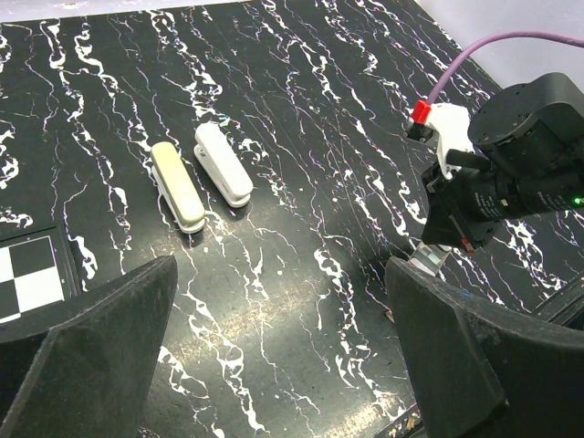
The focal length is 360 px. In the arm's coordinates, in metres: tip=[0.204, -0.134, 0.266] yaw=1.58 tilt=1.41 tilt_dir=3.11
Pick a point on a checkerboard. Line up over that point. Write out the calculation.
Checkerboard: at (32, 278)
Where the gripper would land: (221, 363)
Offset right in the picture ≈ -0.188 m
Offset up in the picture ≈ 0.065 m
Picture right, in the arm's axes = (cos(yaw), sin(yaw)) = (cos(1.58), sin(1.58)) = (-0.009, 1.000)
Picture up, in the arm's axes = (-sin(yaw), cos(yaw)) = (-1.000, -0.009)
Move = offset right × picture right + offset up × picture up = -0.188 × (-0.009, 1.000) + 0.065 × (-1.000, -0.009) = (-0.063, -0.189) m
New position = tip + move = (0.204, -0.134) + (-0.063, -0.189) = (0.141, -0.323) m
Distance to move = √((-0.063)² + (-0.189)²) = 0.199 m
Lined up before moving (within 0.02 m)? 0.199 ≥ 0.02, so no
